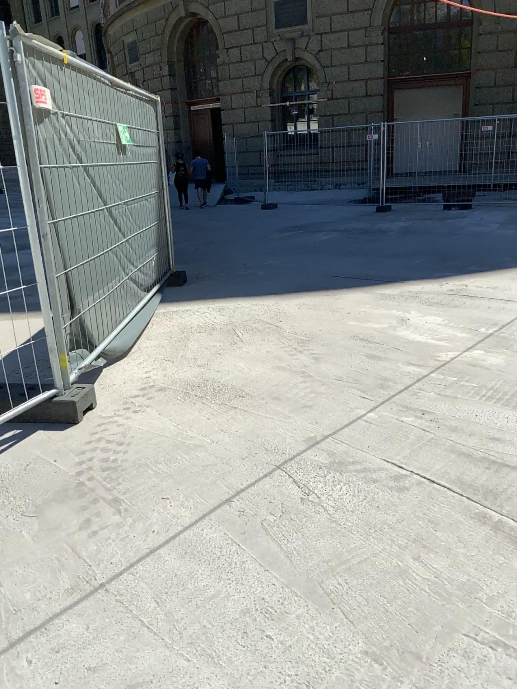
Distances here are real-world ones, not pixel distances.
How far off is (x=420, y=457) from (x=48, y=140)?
257 centimetres

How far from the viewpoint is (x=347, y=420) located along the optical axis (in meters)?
3.10

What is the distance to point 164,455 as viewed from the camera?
2.78 meters

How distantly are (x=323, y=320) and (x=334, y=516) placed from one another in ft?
9.05

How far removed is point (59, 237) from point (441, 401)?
239cm

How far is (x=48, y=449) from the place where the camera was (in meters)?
2.89

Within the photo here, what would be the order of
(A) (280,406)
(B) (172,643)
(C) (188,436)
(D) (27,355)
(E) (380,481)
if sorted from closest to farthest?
(B) (172,643) < (E) (380,481) < (C) (188,436) < (A) (280,406) < (D) (27,355)

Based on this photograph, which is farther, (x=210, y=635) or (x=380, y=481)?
(x=380, y=481)

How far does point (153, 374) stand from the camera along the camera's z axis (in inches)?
150

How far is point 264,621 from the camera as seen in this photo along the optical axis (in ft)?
5.86

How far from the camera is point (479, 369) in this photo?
374 cm

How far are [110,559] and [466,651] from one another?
48.2 inches

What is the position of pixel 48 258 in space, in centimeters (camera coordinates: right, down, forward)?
(-119, -48, 324)

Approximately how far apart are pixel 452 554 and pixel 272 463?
3.02 feet

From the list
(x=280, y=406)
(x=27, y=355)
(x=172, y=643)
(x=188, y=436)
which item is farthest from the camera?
(x=27, y=355)

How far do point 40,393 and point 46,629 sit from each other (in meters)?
1.90

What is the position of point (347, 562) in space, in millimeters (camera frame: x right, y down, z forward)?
(309, 776, 2021)

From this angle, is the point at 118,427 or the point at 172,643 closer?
the point at 172,643

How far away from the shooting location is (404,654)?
1.65 m

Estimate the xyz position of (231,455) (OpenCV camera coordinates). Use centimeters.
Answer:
(-14, 54, 277)

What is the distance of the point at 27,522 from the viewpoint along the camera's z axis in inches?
91.7

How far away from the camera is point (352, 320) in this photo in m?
4.86

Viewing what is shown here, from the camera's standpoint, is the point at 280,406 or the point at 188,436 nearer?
the point at 188,436
